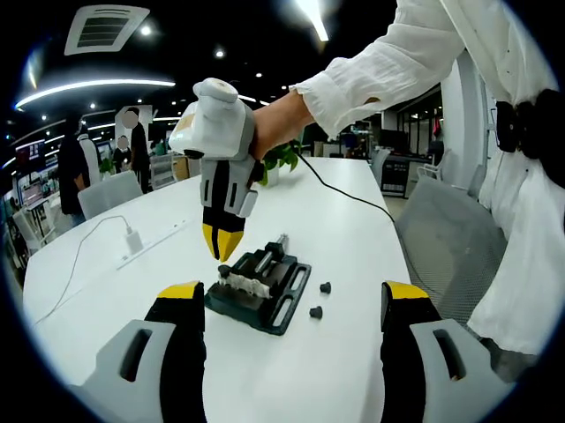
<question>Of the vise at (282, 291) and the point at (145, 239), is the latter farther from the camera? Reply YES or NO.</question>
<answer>YES</answer>
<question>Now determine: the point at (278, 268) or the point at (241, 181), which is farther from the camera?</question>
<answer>the point at (278, 268)</answer>
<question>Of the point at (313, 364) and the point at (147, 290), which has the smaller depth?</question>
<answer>the point at (313, 364)</answer>
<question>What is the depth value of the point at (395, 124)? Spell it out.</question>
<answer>four hundred ninety-five centimetres</answer>
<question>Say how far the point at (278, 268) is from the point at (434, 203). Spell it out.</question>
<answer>thirty-seven centimetres</answer>
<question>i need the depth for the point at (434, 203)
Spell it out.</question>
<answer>thirty-three centimetres</answer>
